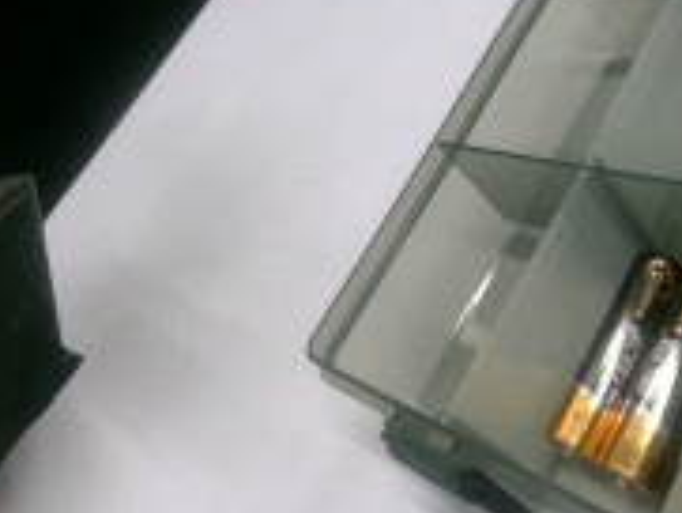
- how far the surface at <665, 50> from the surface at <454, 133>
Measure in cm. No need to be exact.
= 6
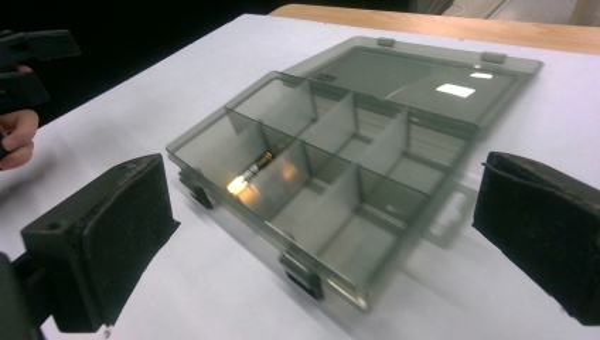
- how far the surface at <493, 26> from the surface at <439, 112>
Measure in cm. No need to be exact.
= 19
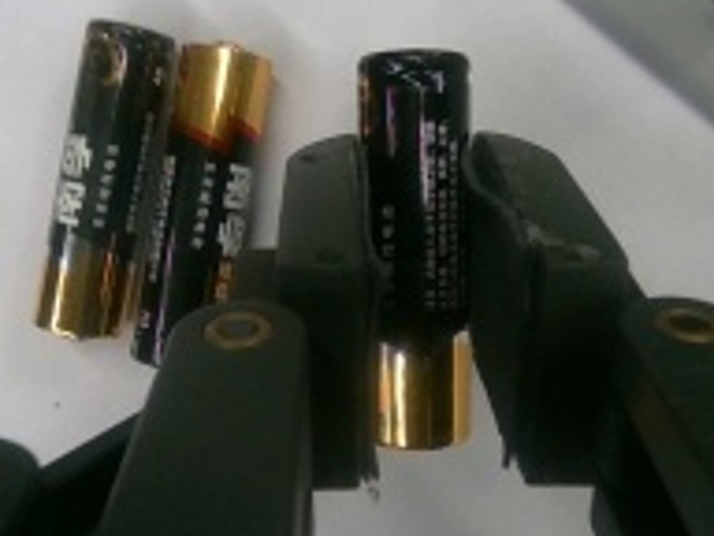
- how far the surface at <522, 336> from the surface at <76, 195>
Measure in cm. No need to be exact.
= 8
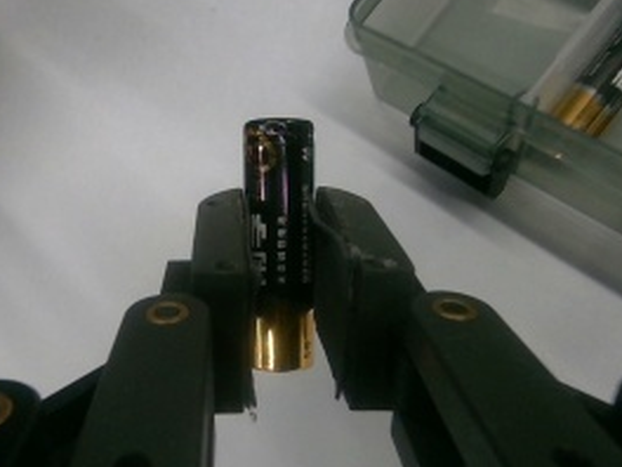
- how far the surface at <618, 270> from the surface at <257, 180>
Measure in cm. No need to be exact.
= 10
